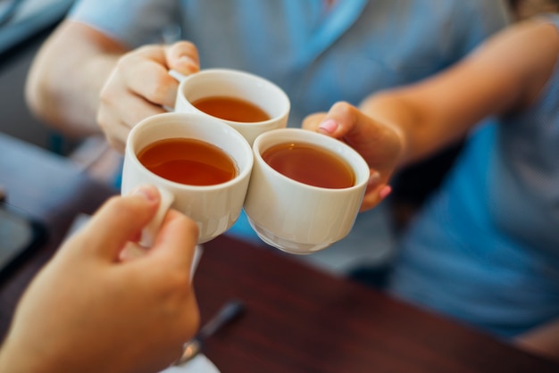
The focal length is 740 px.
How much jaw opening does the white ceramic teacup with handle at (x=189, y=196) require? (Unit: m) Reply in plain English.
Roughly 0.093 meters.
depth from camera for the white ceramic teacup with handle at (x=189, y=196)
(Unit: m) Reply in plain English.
I'd say 0.483 meters.
